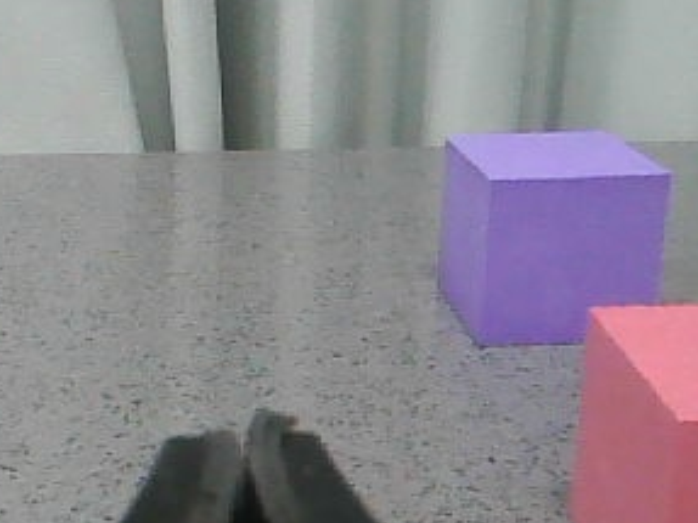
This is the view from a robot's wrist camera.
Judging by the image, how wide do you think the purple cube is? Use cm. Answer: About 8.0 centimetres
